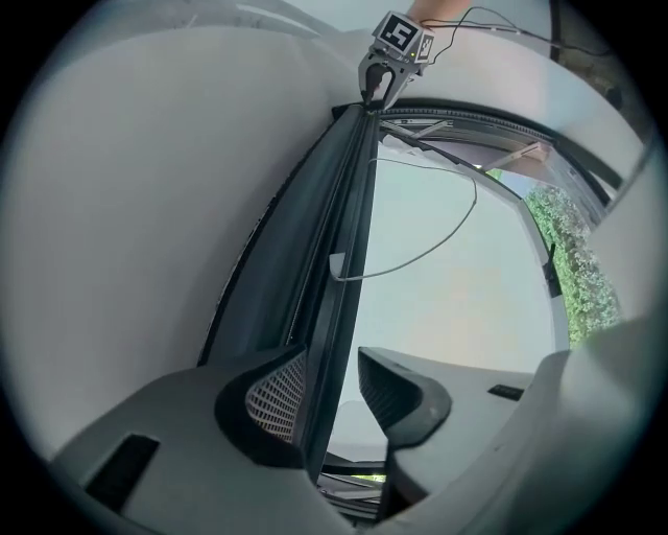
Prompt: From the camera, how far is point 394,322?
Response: 22.8 centimeters

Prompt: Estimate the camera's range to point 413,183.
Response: 38.7 centimeters

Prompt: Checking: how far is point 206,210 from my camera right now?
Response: 16.6 centimeters

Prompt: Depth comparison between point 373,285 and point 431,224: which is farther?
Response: Point 431,224

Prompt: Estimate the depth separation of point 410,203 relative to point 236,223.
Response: 13.5 centimeters

